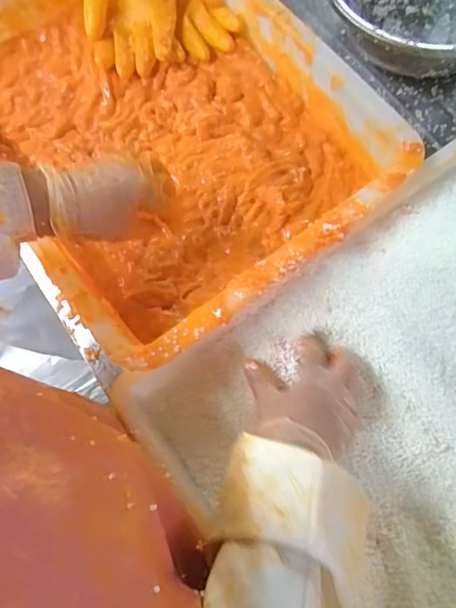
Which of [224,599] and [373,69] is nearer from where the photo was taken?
[224,599]

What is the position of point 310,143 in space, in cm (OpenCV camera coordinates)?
(10.0, -19.3, 58.0)

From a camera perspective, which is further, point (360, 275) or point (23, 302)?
point (23, 302)

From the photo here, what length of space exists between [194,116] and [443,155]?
0.954 feet

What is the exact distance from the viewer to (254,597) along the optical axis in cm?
31.4

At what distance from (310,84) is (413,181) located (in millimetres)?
182

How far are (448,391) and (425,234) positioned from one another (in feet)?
0.525

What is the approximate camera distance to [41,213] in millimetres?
386

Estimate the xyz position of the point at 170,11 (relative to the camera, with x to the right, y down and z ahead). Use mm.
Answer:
(-70, -362, 605)

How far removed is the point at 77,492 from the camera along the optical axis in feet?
0.816

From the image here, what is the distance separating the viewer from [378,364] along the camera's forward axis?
0.486 m

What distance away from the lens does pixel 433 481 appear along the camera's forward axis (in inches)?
18.36

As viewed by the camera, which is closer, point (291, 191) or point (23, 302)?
point (291, 191)

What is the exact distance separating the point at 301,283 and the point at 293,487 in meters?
0.212

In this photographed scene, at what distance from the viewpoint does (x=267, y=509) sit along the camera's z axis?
13.56 inches

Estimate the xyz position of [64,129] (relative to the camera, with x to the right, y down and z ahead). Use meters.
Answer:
(-0.193, -0.207, 0.589)

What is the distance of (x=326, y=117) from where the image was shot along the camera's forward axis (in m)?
0.576

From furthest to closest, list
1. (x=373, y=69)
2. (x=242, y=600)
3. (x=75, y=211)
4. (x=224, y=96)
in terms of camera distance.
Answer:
(x=373, y=69), (x=224, y=96), (x=75, y=211), (x=242, y=600)

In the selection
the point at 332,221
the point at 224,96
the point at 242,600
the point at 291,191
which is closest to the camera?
the point at 242,600

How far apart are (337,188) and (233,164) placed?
125mm

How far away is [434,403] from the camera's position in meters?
0.473

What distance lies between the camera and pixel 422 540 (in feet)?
1.511

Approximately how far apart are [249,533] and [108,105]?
19.47 inches
